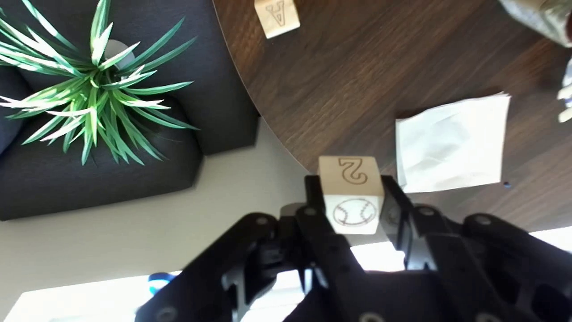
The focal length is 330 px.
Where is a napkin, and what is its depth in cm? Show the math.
Position in the image: (452, 142)
Opposite edges: (396, 152), (504, 137)
Size in the image = sqrt((504 - 396)^2 + (152 - 137)^2) = 109 px
Physical size: about 12.7 cm
Distance from the camera = focal length * physical size / size in the image = 330 * 12.7 / 109 = 38.4 cm
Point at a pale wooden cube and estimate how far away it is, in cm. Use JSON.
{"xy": [354, 215], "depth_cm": 15.5}
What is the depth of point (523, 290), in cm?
10.4
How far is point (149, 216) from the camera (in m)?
1.102
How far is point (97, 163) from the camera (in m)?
0.962
